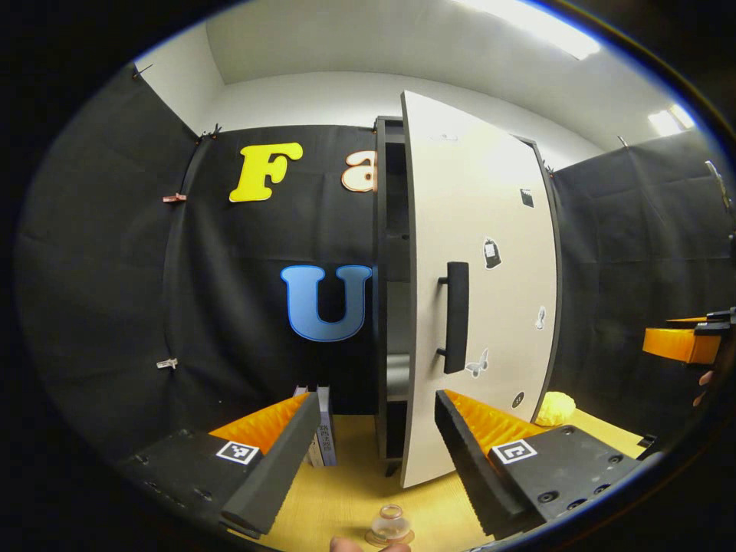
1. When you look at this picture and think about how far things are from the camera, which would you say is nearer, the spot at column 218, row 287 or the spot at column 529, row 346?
spot at column 529, row 346
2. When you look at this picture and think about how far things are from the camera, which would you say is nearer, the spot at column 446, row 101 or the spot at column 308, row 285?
spot at column 308, row 285
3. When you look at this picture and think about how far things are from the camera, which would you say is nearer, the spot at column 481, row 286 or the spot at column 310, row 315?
spot at column 481, row 286
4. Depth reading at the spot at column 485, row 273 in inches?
13.6
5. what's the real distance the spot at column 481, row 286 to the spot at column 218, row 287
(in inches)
33.9
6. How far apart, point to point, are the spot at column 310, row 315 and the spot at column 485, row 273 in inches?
25.0
